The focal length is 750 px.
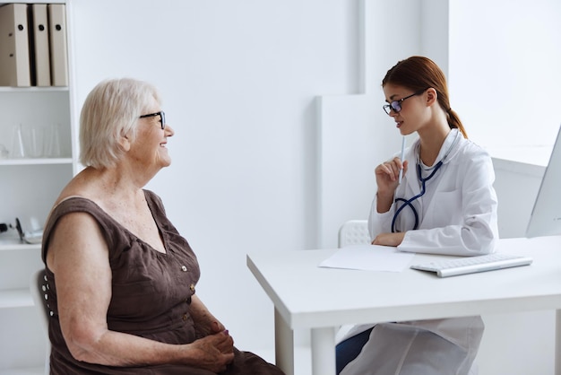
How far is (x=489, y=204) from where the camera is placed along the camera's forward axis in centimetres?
213

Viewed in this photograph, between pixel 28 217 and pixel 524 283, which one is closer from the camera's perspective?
pixel 524 283

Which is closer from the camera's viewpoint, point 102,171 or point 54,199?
point 102,171

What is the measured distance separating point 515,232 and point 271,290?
5.52 ft

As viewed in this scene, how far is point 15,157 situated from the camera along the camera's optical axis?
332cm

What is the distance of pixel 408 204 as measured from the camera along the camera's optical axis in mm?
2348

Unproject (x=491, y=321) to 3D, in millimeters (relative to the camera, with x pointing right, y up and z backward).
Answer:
(789, -501, -2812)

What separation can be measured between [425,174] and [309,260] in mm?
517

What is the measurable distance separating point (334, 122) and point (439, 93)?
1.36 m

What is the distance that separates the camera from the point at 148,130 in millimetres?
2012

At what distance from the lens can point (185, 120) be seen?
3602mm

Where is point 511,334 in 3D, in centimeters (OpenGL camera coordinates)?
(87, -56, -285)

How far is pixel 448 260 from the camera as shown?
2.01 meters

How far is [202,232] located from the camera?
145 inches

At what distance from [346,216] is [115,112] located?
2.00 meters

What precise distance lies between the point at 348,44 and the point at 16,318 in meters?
2.06

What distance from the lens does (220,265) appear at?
3.72m

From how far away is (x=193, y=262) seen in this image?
210 cm

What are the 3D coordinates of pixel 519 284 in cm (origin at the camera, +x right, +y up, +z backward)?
(57, -23, -180)

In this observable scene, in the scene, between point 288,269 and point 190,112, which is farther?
point 190,112

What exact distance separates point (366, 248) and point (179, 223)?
1617 millimetres
